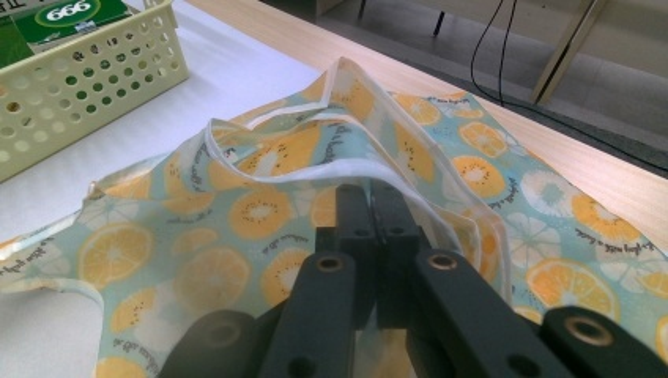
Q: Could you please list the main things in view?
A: Fruit-patterned fabric item, plastic basket, green box, table, black cables, gripper.
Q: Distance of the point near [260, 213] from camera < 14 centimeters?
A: No
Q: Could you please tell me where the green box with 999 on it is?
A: The green box is in the plastic basket.
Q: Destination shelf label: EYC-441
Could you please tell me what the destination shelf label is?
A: The destination shelf label is EYC-441.
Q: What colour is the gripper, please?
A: The gripper is black.
